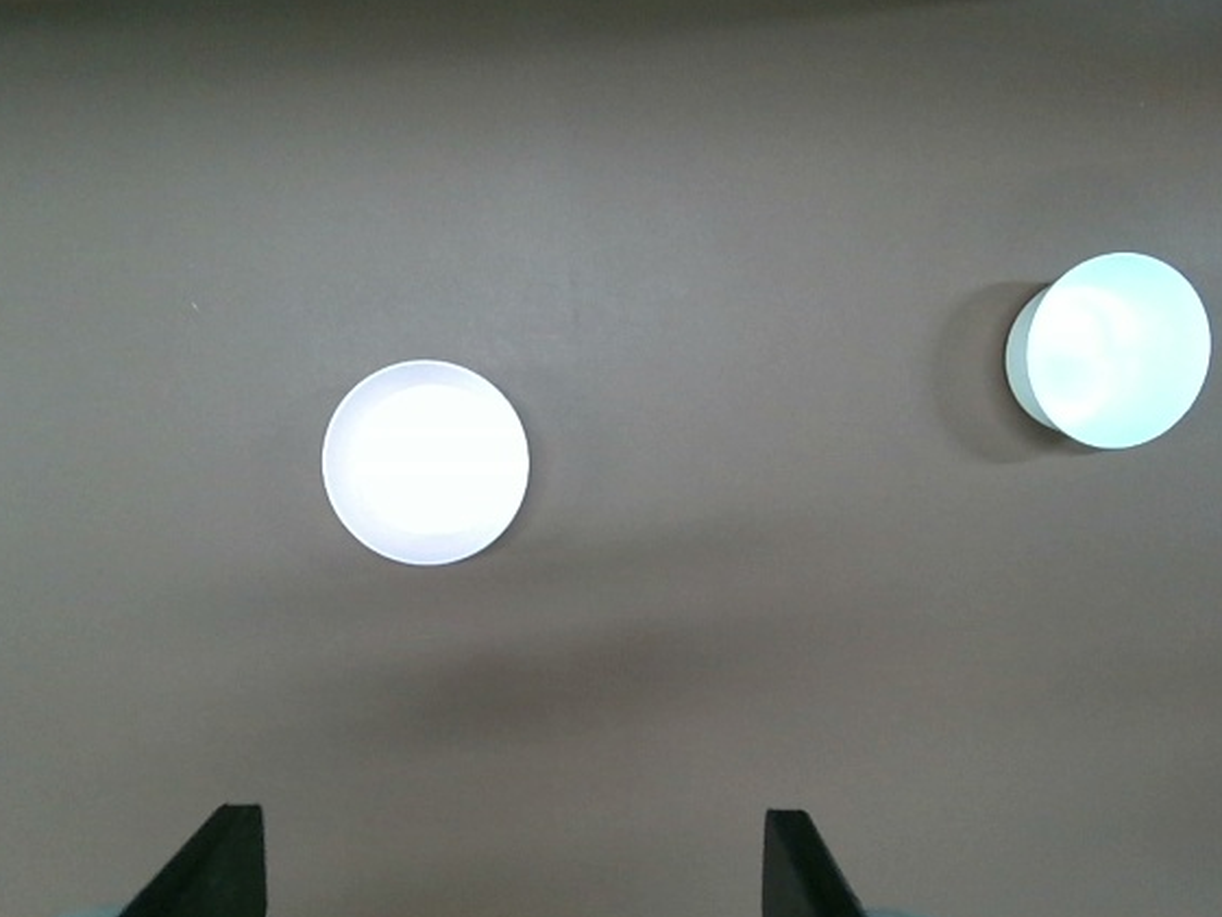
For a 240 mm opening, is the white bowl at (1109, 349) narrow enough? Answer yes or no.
yes
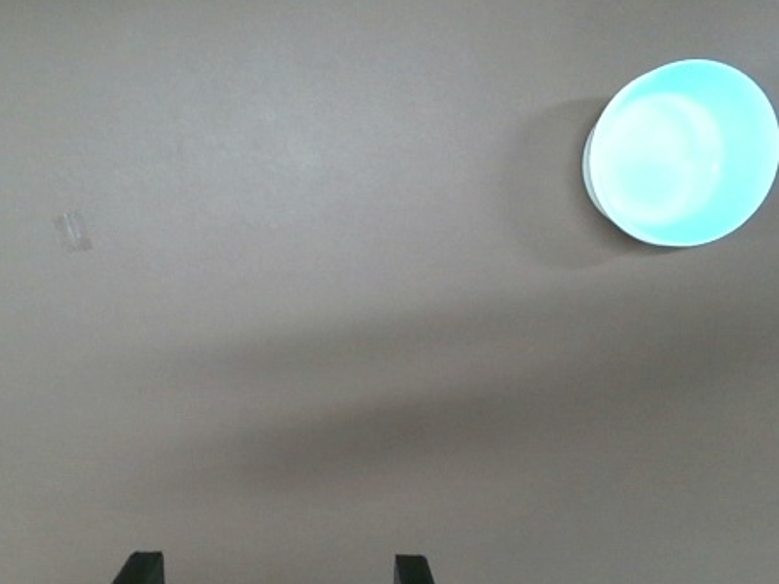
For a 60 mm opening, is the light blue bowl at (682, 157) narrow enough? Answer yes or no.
no
